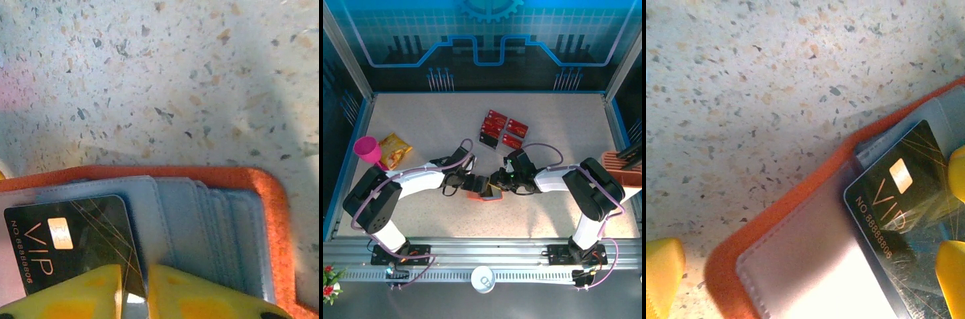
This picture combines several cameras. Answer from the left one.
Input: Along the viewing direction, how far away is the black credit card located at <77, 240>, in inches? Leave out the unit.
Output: 3.9
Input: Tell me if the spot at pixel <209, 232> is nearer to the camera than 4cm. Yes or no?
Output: No
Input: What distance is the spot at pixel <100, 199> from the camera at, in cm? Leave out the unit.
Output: 9.0
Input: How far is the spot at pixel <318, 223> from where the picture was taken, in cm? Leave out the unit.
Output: 6.4
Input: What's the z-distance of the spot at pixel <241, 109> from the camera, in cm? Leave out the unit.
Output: 7.0
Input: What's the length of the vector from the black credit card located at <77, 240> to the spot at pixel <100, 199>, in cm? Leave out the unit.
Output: 1.8
